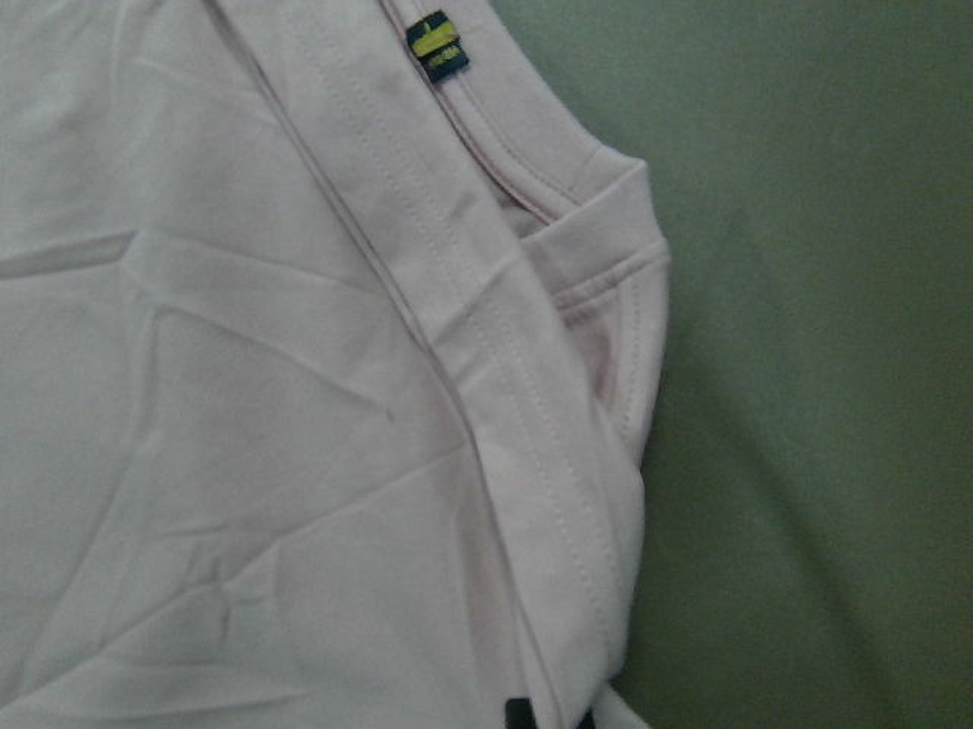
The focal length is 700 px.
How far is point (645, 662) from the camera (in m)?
0.18
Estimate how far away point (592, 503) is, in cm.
16.0
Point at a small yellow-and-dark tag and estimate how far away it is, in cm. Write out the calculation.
Location: (438, 43)
Opposite edges: (417, 59), (458, 33)
Size in the image = √((458 - 417)² + (59 - 33)²) = 49 px
True size ≈ 1.3 cm
Depth = focal length × true size / size in the image = 700 × 1.3 / 49 = 18.6 cm
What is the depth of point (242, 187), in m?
0.19
